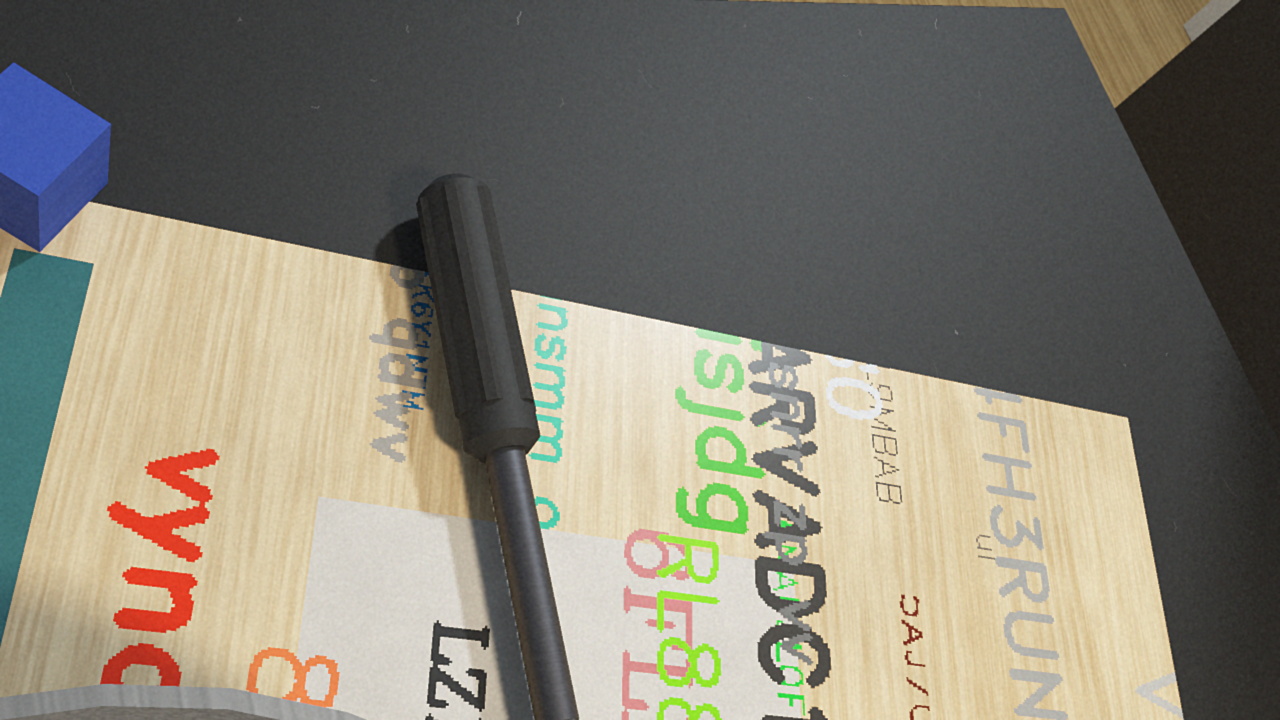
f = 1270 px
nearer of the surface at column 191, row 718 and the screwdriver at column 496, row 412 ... surface at column 191, row 718
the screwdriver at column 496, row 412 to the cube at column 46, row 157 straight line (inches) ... 4
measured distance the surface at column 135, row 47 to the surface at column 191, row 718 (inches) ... 7
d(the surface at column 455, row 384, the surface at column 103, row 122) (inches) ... 4
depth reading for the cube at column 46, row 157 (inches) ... 10
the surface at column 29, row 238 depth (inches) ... 11
